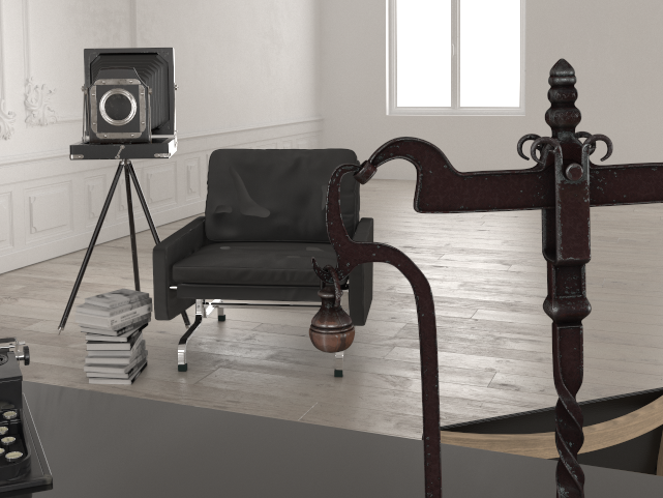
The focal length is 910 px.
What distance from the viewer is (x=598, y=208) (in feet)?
30.2

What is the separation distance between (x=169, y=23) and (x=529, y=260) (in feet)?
12.8

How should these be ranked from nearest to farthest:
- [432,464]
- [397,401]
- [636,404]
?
[432,464]
[636,404]
[397,401]

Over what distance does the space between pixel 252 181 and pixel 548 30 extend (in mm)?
7056

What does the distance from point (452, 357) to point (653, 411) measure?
2.80m

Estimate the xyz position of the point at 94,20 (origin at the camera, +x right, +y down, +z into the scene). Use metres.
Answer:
(-1.90, -1.83, 7.10)

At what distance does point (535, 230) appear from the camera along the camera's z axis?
800cm

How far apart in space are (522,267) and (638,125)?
16.3 ft

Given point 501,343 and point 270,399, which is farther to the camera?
point 501,343

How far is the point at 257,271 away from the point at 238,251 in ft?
0.98

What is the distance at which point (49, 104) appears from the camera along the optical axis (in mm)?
6624

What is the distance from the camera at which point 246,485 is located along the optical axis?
1098mm

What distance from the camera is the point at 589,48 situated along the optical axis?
35.1 feet

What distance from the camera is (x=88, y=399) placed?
4.50 feet

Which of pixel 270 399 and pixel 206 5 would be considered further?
pixel 206 5

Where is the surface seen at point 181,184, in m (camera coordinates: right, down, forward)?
(-1.42, -0.61, 8.61)

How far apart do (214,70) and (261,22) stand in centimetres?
128

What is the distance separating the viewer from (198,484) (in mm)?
1099

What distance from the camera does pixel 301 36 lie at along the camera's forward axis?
36.7 feet

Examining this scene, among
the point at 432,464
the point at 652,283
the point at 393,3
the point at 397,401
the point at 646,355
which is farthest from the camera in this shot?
the point at 393,3

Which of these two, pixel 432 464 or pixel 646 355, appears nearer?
pixel 432 464

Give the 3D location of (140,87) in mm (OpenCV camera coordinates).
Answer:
(-984, -826, 4601)

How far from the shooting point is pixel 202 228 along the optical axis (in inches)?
190
